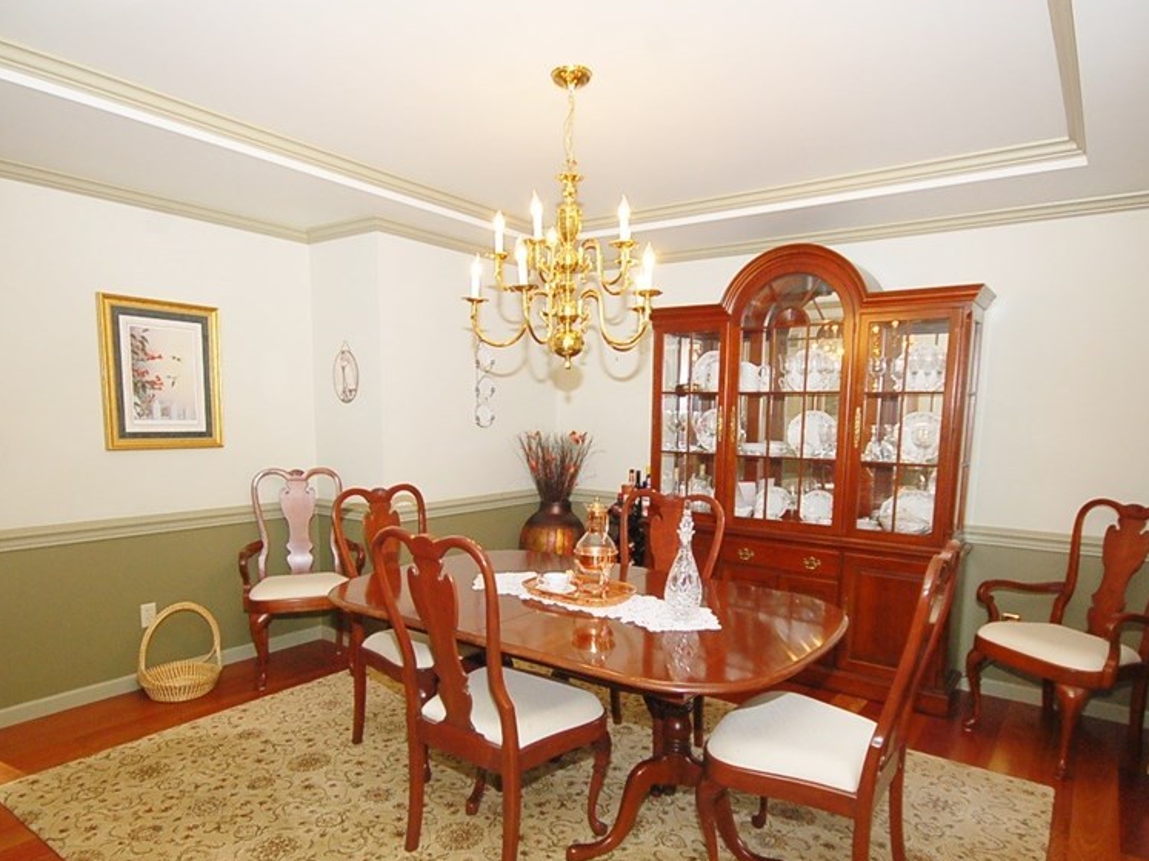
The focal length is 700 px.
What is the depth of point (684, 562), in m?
2.218
